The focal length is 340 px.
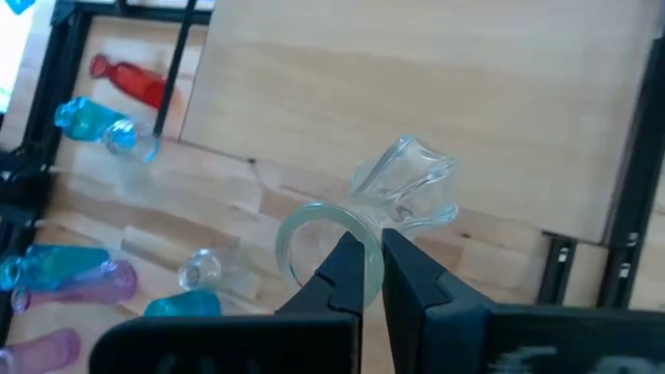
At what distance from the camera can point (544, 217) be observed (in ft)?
0.845

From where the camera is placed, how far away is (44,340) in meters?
0.559

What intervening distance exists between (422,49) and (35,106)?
769mm

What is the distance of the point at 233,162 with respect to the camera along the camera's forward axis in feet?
1.723

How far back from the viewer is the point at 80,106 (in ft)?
1.729

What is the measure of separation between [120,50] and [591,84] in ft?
2.400

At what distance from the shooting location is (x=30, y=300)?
0.436 m

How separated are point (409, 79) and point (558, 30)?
0.391 feet

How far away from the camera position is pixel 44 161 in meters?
0.641

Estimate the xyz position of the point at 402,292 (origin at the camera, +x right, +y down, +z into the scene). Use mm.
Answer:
(14, 23, 74)

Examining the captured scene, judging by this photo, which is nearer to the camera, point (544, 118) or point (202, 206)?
point (544, 118)

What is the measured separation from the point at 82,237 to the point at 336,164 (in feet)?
1.865

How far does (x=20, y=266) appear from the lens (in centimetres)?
47.9

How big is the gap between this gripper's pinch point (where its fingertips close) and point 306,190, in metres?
0.377

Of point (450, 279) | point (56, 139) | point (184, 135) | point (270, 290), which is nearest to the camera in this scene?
point (450, 279)

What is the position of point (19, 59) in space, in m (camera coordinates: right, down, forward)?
(-0.687, -0.272, 0.717)

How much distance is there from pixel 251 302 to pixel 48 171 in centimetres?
50.0

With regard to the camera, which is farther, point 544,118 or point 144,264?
point 144,264

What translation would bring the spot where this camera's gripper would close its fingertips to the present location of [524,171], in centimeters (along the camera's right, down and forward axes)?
(13.5, -3.0, 15.5)

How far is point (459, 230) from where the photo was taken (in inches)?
16.26

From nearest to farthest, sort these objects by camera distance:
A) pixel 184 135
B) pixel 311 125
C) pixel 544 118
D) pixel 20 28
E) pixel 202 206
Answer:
pixel 544 118 → pixel 311 125 → pixel 184 135 → pixel 202 206 → pixel 20 28

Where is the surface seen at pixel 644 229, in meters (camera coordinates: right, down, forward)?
(0.313, 0.043, 0.343)

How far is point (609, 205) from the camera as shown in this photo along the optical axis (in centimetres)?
24.4

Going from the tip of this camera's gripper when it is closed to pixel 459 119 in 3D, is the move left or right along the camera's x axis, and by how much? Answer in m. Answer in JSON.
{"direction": "right", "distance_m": 0.090}

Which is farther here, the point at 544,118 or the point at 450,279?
the point at 544,118

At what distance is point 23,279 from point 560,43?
0.710 metres

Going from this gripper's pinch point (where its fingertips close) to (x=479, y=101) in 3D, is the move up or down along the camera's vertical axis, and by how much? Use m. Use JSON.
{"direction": "up", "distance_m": 0.089}
